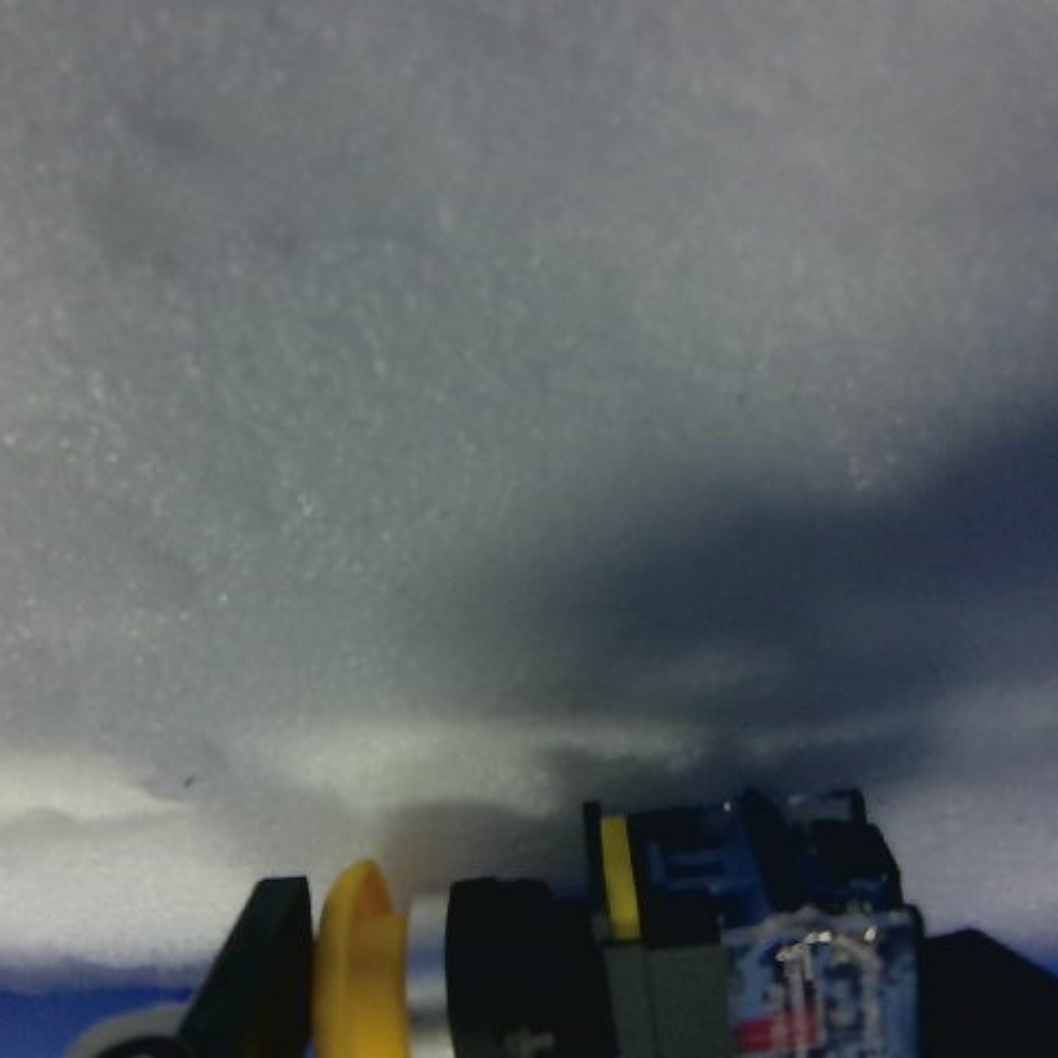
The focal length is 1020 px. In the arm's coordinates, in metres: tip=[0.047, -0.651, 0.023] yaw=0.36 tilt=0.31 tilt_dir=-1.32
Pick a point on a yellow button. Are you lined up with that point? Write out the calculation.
Yellow button: at (649, 968)
Spot straight below the gripper: (612, 899)
Error right in the picture ~ 0.003 m
Error up in the picture ~ 0.016 m (as if seen from straight overhead; perspective puts the point's pixel below the landing spot)
Picture right, in the arm's axes = (cos(yaw), sin(yaw)) = (cos(0.36), sin(0.36)) = (0.936, 0.352)
Picture up, in the arm's axes = (-sin(yaw), cos(yaw)) = (-0.352, 0.936)
Move = error right * picture right + error up * picture up = 0.003 * (0.936, 0.352) + 0.016 * (-0.352, 0.936) = (-0.003, 0.016) m
Target = tip + move = (0.047, -0.651) + (-0.003, 0.016) = (0.044, -0.635) m
Distance to move = sqrt((-0.003)**2 + 0.016**2) = 0.016 m
Lined up (within 0.02 m)? 0.016 < 0.02, so yes
